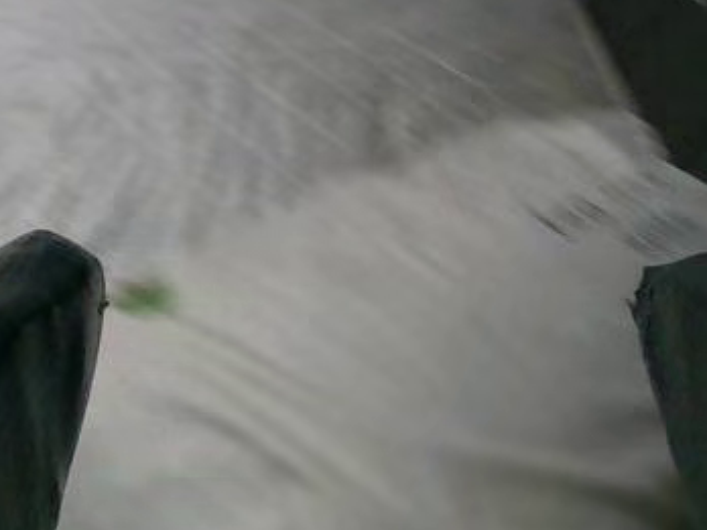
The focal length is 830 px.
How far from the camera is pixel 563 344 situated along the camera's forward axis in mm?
449

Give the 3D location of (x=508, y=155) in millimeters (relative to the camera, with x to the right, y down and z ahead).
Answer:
(112, -80, 611)

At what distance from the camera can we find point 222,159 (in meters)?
0.815

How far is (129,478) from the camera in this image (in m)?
0.413

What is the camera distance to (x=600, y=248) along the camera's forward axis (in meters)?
0.511

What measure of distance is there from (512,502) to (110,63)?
0.723 metres

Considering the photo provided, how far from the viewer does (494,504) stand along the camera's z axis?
0.376 m

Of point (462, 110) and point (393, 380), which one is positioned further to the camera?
point (462, 110)

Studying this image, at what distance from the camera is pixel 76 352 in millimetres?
90

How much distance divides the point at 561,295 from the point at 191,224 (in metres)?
0.370

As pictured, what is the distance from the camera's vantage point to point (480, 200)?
540 millimetres

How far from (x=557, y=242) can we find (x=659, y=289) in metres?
0.413

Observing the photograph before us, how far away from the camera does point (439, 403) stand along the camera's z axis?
1.328 feet

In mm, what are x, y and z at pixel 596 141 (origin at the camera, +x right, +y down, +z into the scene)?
(182, -94, 634)

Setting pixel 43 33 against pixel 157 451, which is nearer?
pixel 157 451

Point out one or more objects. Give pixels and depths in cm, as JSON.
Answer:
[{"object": "pillow", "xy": [413, 374], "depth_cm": 41.5}]

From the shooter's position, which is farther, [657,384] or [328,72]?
[328,72]

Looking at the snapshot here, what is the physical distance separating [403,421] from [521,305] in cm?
10.8
